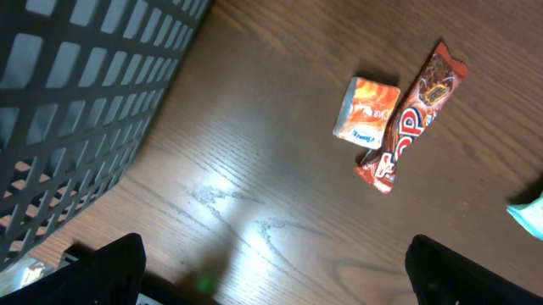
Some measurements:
> How far laterally do the gripper fingers have to travel to be aligned with the pale green packet @ (x=527, y=213) (mm)?
Looks like 321 millimetres right.
> Horizontally speaking, is the orange packet @ (x=370, y=98) right of the tool tip? True or false?
true
> What distance along the pointing axis separates the jaws from the orange packet @ (x=370, y=98) (mm)?
233 millimetres more.
